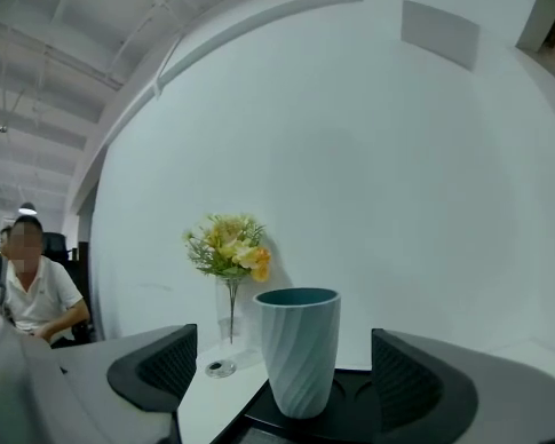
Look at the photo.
<question>Range to the point at (x=219, y=148)?</question>
<answer>50.9 centimeters</answer>
<question>Range to the point at (x=415, y=224)?</question>
<answer>27.0 centimeters</answer>
<question>Range to the point at (x=260, y=222)?</question>
<answer>40.3 centimeters</answer>
<question>Range to the point at (x=167, y=276)?</question>
<answer>52.4 centimeters</answer>
<question>Range to the point at (x=211, y=121)?</question>
<answer>55.7 centimeters</answer>
<question>Range to the point at (x=307, y=250)?</question>
<answer>34.7 centimeters</answer>
